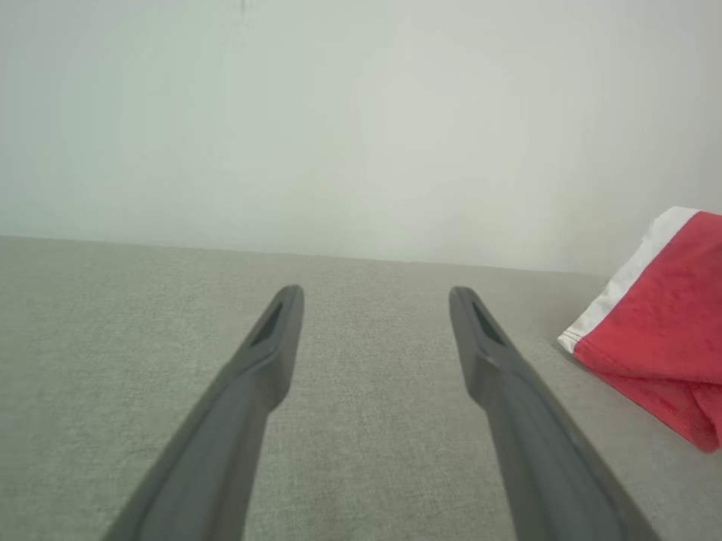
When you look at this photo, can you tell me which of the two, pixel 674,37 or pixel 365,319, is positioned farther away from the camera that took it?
Pixel 674,37
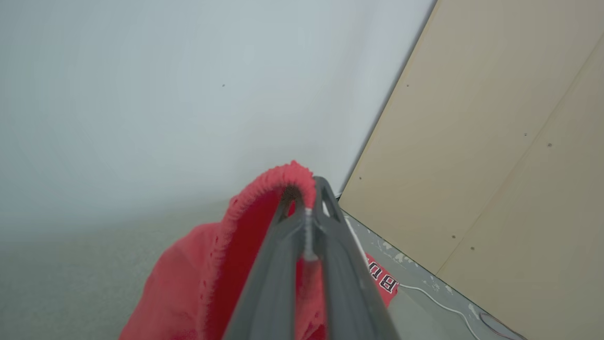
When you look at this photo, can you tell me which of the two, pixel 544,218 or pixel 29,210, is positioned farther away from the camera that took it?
Pixel 544,218
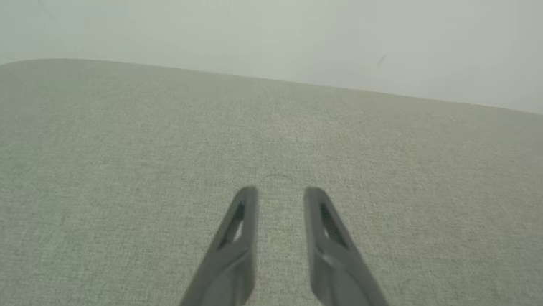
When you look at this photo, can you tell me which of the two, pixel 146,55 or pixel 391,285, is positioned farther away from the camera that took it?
Pixel 146,55
